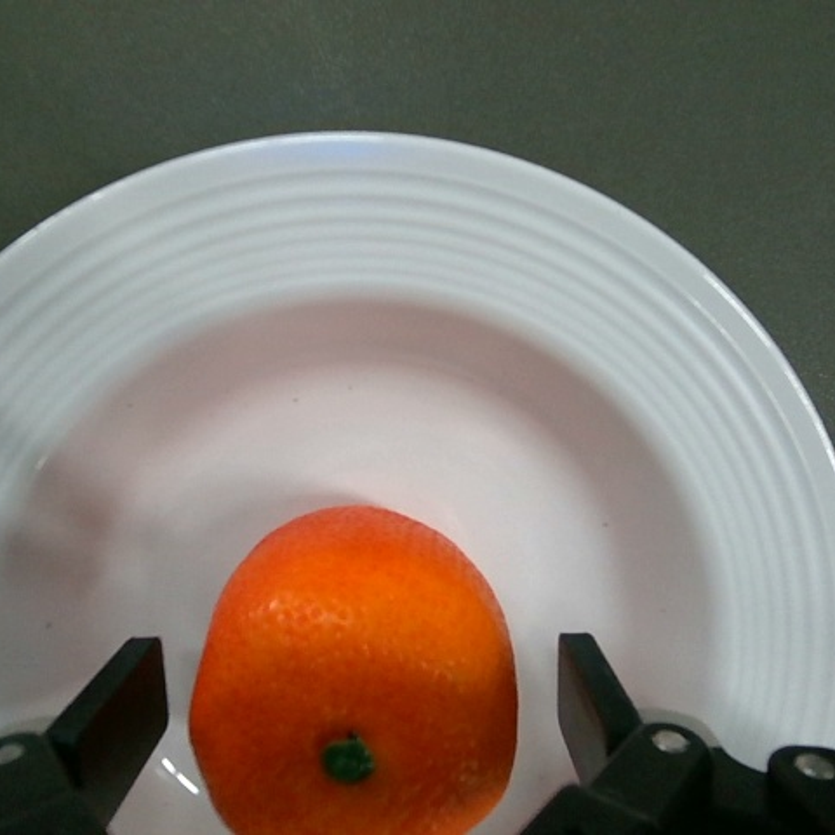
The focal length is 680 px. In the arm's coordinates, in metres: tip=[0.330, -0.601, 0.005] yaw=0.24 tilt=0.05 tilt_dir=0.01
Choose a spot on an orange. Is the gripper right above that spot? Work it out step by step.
Orange: pixel (354, 674)
Where the gripper would land: (364, 679)
Gap right in the picture ≈ -0.001 m
Gap up in the picture ≈ 0.022 m
Picture right, in the arm's axes = (cos(yaw), sin(yaw)) = (cos(0.24), sin(0.24)) = (0.971, 0.238)
Picture up, in the arm's axes = (-sin(yaw), cos(yaw)) = (-0.238, 0.971)
Move = gap right · picture right + gap up · picture up = -0.001 · (0.971, 0.238) + 0.022 · (-0.238, 0.971) = (-0.006, 0.021) m
New position = tip + move = (0.330, -0.601) + (-0.006, 0.021) = (0.324, -0.580) m
Length of the move = √((-0.006)² + 0.021²) = 0.022 m
Lined up (within 0.02 m)? 0.022 ≥ 0.02, so no
